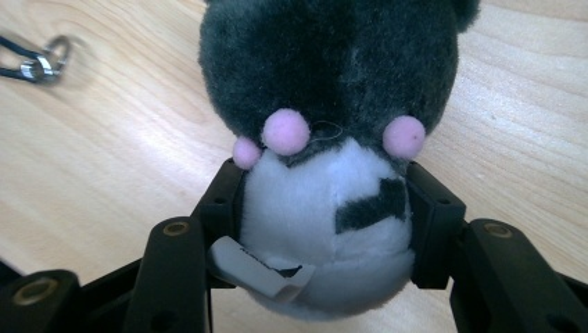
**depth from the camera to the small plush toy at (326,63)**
5.7 cm

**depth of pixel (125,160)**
16.6 cm

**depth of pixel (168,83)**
16.1 cm

